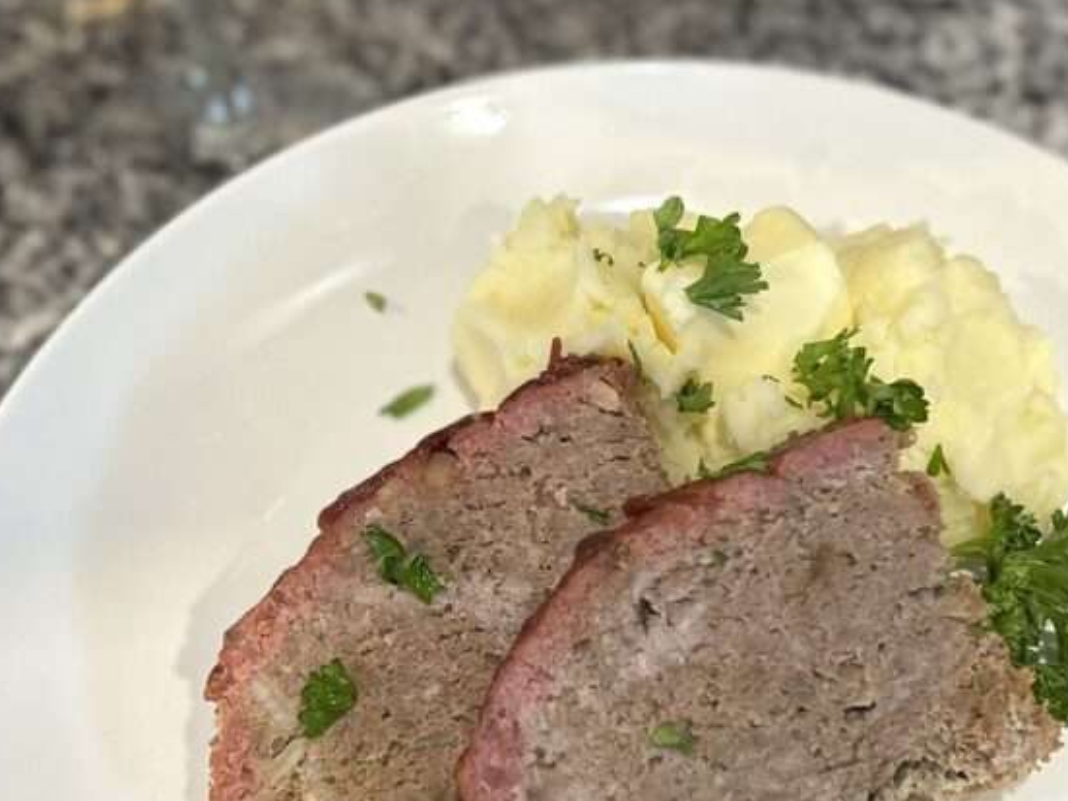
Is the distance from the camera to the glass stem smaller than the distance from the camera to the mashed potato?
=> no
Please tell me the depth of the meatloaf slice seen at (x=729, y=712) as seen from the camera.
=> about 453 millimeters
What's the camera's distance to the fresh parsley garnish seen at (x=1065, y=606)?
=> about 465 millimeters
Of point (x=534, y=547) and point (x=61, y=206), which sits deeper in the scene?
=> point (x=61, y=206)
checking depth order, point (x=737, y=532) or point (x=390, y=227) nearer the camera?
=> point (x=737, y=532)
How far is the meatloaf slice seen at (x=729, y=712) from point (x=61, y=206)?
=> about 210 millimeters
how far the fresh parsley garnish seen at (x=1065, y=606) from the glass stem seen at (x=202, y=33)
=> about 226 millimeters
